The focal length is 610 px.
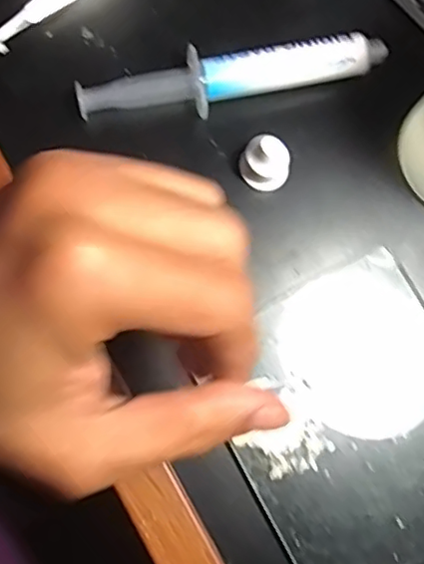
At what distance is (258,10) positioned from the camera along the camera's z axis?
0.295 metres

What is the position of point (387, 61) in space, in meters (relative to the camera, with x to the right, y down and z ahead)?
(0.078, -0.100, 0.282)

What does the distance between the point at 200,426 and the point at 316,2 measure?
217 millimetres

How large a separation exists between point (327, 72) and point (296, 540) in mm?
199

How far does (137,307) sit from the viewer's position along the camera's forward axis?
0.491 ft

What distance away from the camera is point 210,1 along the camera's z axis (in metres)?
0.292

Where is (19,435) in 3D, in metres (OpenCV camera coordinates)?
(-0.052, 0.041, 0.160)

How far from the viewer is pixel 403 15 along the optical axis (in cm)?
28.4

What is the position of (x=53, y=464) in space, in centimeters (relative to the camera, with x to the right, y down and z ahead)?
(-4.4, 5.0, 16.3)

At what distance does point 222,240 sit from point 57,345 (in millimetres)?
55

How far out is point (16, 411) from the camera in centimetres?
15.8

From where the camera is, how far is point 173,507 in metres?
0.250

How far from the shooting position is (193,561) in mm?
247

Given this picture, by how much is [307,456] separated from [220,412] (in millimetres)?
92

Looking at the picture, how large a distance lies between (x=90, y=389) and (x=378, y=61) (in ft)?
0.659

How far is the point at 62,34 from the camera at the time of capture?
11.11 inches

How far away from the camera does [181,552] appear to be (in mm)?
247
